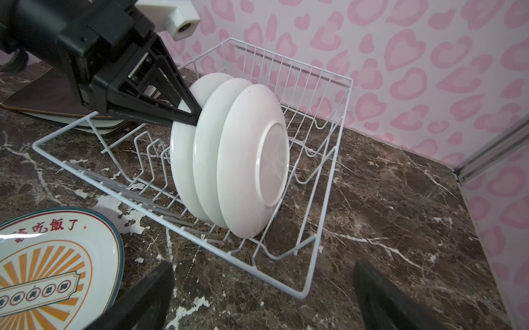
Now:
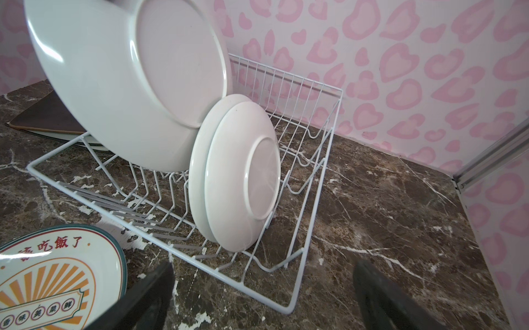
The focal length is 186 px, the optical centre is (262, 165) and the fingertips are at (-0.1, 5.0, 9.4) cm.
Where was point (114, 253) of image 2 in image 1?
[111, 237]
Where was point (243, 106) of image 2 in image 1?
[255, 88]
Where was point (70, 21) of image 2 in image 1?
out of view
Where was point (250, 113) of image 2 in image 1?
[262, 97]
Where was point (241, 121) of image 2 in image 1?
[254, 103]
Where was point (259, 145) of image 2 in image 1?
[270, 131]
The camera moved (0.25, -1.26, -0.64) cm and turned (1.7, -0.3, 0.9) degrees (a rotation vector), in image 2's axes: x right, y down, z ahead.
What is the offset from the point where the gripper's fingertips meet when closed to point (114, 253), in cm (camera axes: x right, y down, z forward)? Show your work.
Match in image 1: (111, 237)
Lens distortion: small
With the camera's turn undone = (111, 237) rotated by (-1.7, 0.3, -0.9) degrees = (112, 245)
Shift in y = 245 - 253 = -8 px, too small to triangulate
Depth ≈ 24.9 cm
Right of the camera ≈ -20.0 cm
Down from the camera ≈ 11.1 cm
Offset = (right, down, depth) - fingertips = (-20.0, 11.1, 24.9) - (-0.1, 5.0, 9.4) = (-19.9, 6.1, 15.5) cm
If I closed now, would that point be between the fingertips? no
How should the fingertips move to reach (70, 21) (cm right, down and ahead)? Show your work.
Match in image 1: out of view, so can't triangulate
Depth ≈ 11.6 cm
Right of the camera ≈ -12.1 cm
Down from the camera ≈ -8.5 cm
Offset = (right, down, depth) - fingertips = (-12.1, -8.5, 11.6) - (-0.1, 5.0, 9.4) = (-12.0, -13.5, 2.2) cm
If I closed now, would that point be between the fingertips? no
